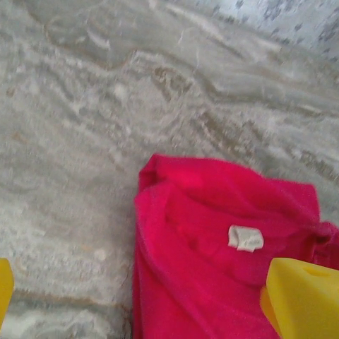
gripper axis vs the small white tag near column 245, row 238: inside 50 millimetres? True or false?
Answer: False.
Would the gripper still be short of the small white tag near column 245, row 238 after advancing 61 millimetres in the direction it points? True or false?
Answer: True.
